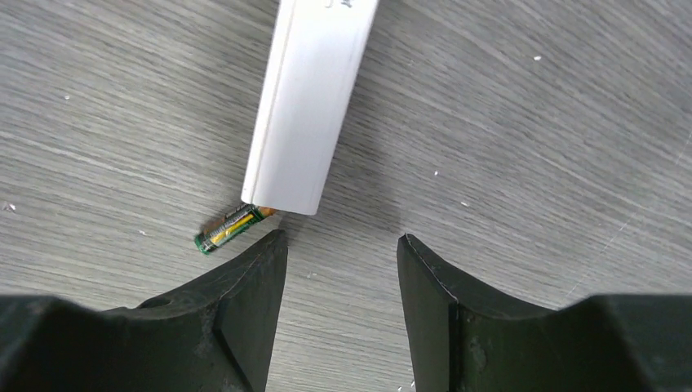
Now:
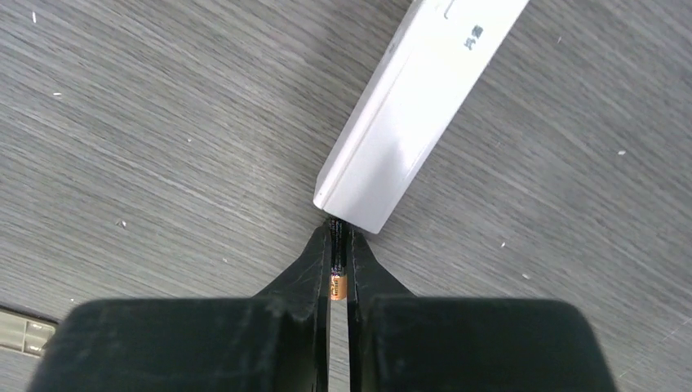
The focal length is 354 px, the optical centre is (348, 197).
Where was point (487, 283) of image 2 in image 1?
[427, 217]
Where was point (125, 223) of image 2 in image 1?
[14, 206]
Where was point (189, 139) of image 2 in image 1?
[67, 96]
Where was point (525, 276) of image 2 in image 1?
[464, 203]
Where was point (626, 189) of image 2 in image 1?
[547, 96]
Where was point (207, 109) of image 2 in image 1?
[79, 57]
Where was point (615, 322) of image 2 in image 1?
[558, 239]
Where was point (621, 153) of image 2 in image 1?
[537, 58]
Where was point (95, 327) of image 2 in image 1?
on the gripper
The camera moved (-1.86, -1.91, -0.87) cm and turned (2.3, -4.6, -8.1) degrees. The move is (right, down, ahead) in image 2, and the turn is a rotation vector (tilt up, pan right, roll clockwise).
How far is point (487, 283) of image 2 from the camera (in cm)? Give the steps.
Same point in image 1: (427, 217)
Lens distortion: small
Without the rotation = (427, 217) rotated by (-2.3, 4.6, 8.1) degrees = (453, 245)
Disparity in y = 245 − 283 = -38 px
Pixels from centre = 245 − 197 = 48 px
Depth = (focal length × move down − pixels from centre × move ahead) ÷ disparity = (354 × (-1.91) − 48 × (-0.87)) ÷ (-38) = (-676.14 − (-41.76)) ÷ (-38) = -634.38 ÷ (-38) = 16.7 cm
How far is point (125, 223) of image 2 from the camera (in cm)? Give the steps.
Same point in image 1: (14, 206)
Lens distortion: small
Without the rotation = (14, 206) rotated by (-2.3, 4.6, 8.1) degrees = (65, 177)
Disparity in x = 65 − 125 = -60 px
Pixels from centre = 65 − 348 = -283 px
Depth = (focal length × move right − pixels from centre × move ahead) ÷ disparity = (354 × (-1.86) − (-283) × (-0.87)) ÷ (-60) = (-658.44 − 246.21) ÷ (-60) = -904.65 ÷ (-60) = 15.1 cm
